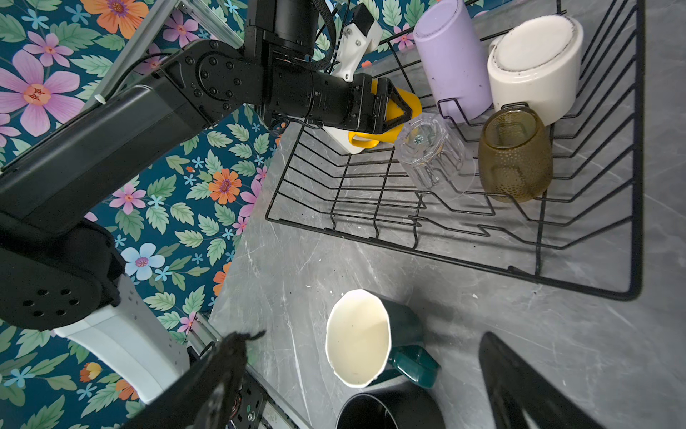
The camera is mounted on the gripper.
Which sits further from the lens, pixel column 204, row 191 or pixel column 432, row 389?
pixel column 204, row 191
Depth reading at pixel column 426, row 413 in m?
0.247
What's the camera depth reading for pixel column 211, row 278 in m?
0.737
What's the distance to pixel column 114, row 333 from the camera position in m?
0.275
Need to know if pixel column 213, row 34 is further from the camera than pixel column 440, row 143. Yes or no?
yes
